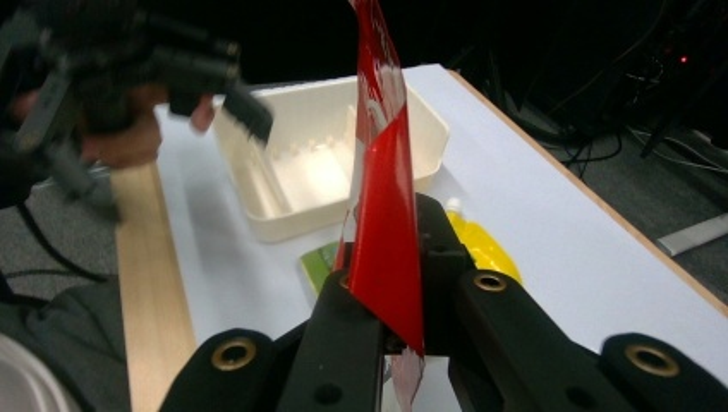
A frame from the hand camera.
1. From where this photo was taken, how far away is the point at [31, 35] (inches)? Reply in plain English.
The point at [31, 35] sits about 7.3 in away.
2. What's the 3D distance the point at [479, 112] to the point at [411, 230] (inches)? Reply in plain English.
Approximately 22.9 in.
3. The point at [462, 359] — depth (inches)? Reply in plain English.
I'd estimate 3.0 in.
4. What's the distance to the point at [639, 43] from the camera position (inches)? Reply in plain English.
49.2 in.
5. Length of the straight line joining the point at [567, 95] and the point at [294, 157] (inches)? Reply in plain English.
Around 55.9 in, point to point.
